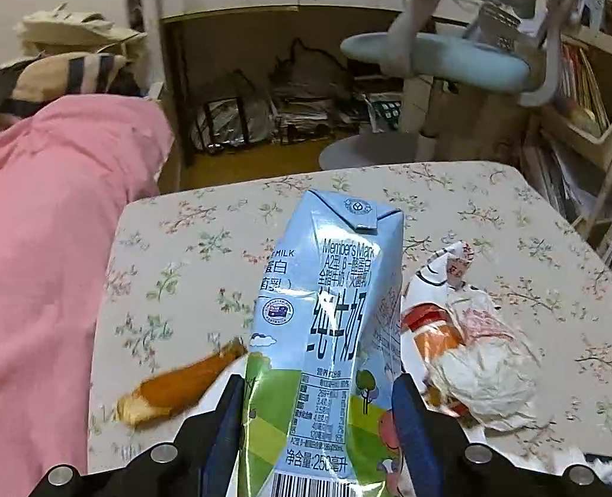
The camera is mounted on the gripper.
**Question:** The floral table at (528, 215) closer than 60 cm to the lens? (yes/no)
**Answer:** Yes.

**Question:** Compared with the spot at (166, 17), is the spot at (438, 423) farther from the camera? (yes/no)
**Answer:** No.

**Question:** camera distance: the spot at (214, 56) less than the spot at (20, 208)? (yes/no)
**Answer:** No.

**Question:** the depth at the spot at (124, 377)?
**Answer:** 22.0 cm.

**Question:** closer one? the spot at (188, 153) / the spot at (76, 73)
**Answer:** The spot at (76, 73).

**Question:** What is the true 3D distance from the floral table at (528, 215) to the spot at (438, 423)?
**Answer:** 38.1 cm.

